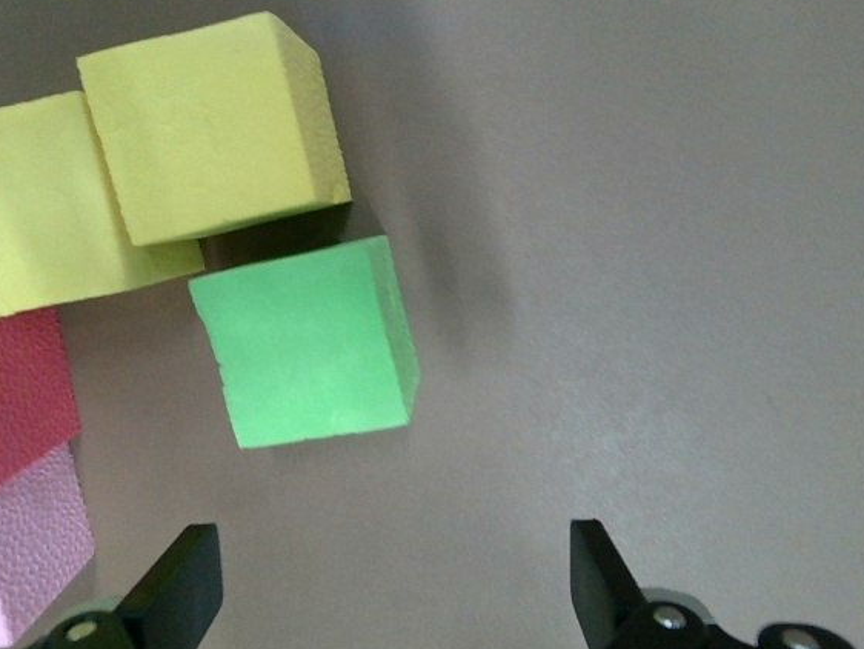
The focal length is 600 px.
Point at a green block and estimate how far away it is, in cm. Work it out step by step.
Pixel: (311, 339)
Edges: (289, 259), (329, 436)
Span in the image = sqrt((329 - 289)^2 + (436 - 259)^2) = 181 px
Physical span ≈ 6.1 cm
Depth = focal length * physical span / span in the image = 600 * 6.1 / 181 = 20.2 cm
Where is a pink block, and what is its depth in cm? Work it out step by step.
Pixel: (17, 543)
Edges: (16, 475), (16, 639)
Span in the image = 639 - 475 = 164 px
Physical span ≈ 6.0 cm
Depth = focal length * physical span / span in the image = 600 * 6.0 / 164 = 22.0 cm
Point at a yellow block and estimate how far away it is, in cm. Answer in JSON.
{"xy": [211, 116], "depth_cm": 18.2}
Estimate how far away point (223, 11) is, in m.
0.23
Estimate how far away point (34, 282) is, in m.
0.19
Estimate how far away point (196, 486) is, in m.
0.27
